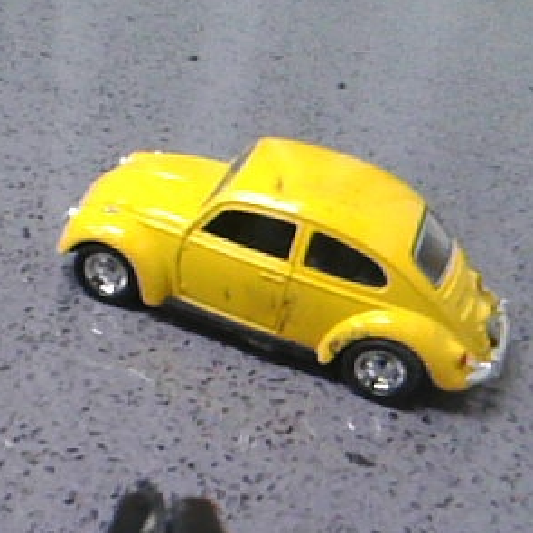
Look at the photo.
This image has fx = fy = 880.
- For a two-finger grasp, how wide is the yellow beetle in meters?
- Approx. 0.048m
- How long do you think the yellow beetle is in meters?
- Approx. 0.106m
